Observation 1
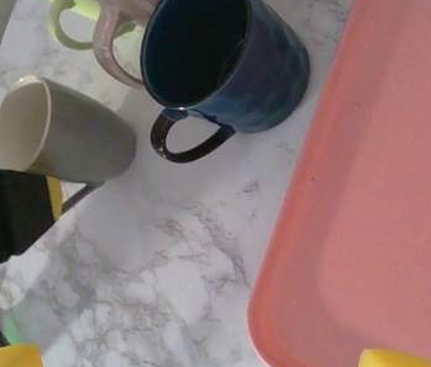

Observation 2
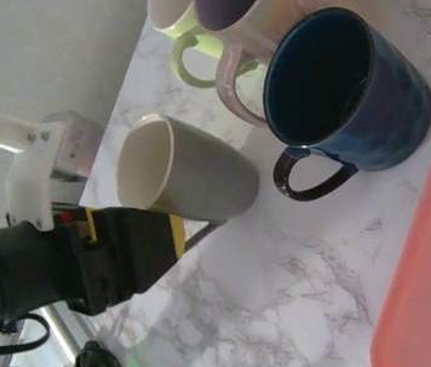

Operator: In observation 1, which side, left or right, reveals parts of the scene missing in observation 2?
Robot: right
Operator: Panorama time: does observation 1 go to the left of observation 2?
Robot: no
